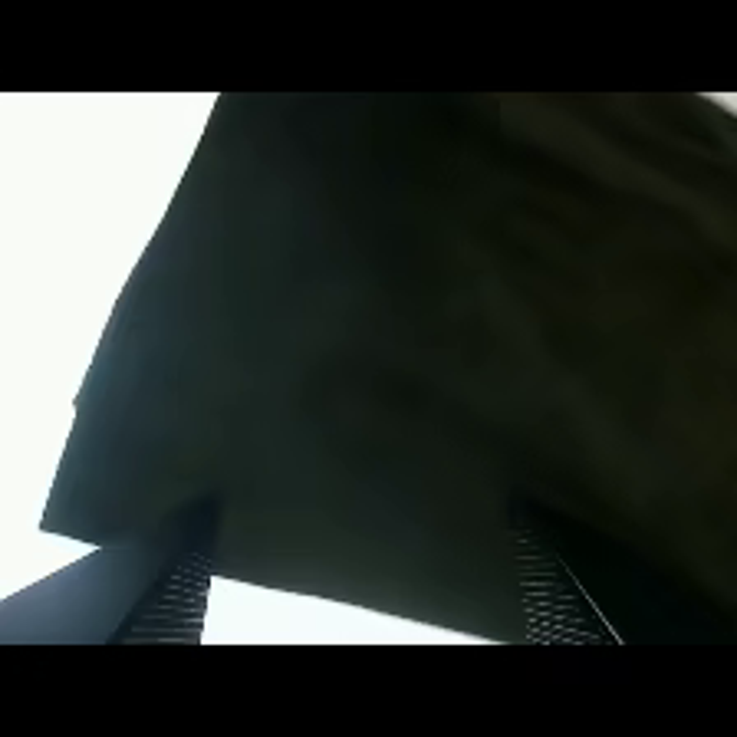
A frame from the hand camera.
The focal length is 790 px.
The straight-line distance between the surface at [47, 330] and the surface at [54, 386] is 1.8 centimeters.
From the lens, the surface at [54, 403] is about 25.0 centimeters away.
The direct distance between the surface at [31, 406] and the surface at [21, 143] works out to 8.3 centimeters.
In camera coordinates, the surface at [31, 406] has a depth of 24.9 centimeters.
